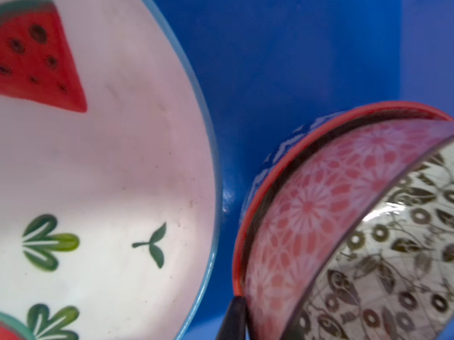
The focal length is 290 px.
Which image half, left or right, should the arm drop a lid in so it is on the other side from the part of the watermelon plate at [38, 143]?
[1] left
[2] right
[2] right
If the photo were flipped vertically, which side would the watermelon plate at [38, 143] be on, left or right?
[1] right
[2] left
[2] left
